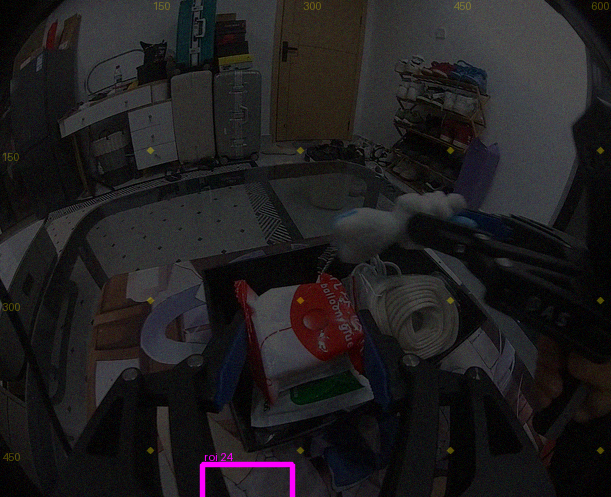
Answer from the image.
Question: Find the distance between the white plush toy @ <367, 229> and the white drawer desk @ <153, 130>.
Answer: ~183.6 cm

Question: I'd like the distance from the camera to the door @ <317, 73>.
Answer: ~183.5 cm

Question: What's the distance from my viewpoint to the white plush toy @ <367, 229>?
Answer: ~13.4 cm

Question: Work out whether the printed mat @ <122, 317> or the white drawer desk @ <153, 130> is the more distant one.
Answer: The white drawer desk

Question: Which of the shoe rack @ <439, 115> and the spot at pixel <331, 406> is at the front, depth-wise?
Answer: The spot at pixel <331, 406>

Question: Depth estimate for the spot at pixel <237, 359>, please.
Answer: ~8.8 cm

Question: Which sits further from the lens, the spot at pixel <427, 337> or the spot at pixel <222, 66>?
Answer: The spot at pixel <222, 66>

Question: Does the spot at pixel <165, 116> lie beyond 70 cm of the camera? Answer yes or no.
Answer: Yes

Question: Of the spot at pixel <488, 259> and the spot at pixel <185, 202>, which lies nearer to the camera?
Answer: The spot at pixel <488, 259>

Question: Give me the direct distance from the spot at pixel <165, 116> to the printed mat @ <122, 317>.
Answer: ~169.7 cm

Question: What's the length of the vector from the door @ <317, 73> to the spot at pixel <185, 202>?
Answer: ~225.0 cm

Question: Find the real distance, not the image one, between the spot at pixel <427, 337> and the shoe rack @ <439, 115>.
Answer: ~174.2 cm

